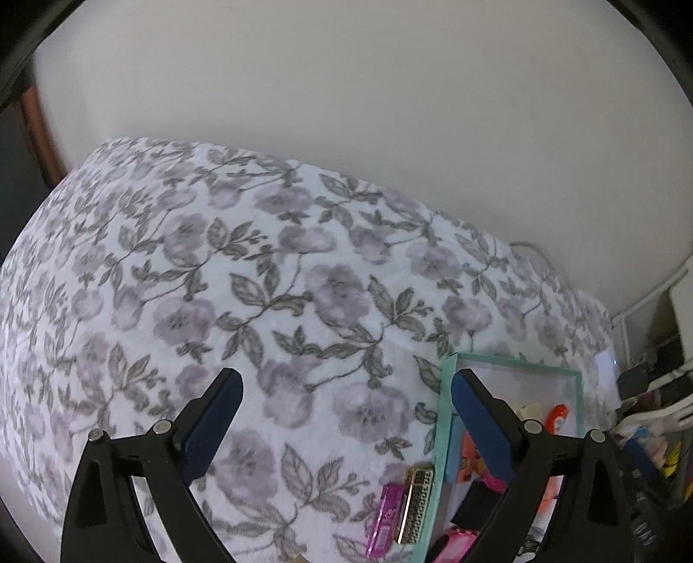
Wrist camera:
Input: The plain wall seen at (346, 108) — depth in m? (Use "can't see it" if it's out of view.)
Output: about 0.310 m
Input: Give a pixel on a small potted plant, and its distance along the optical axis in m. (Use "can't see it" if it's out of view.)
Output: can't see it
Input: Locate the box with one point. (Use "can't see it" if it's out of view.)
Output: (441, 433)
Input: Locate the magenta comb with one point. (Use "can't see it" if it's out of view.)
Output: (383, 520)
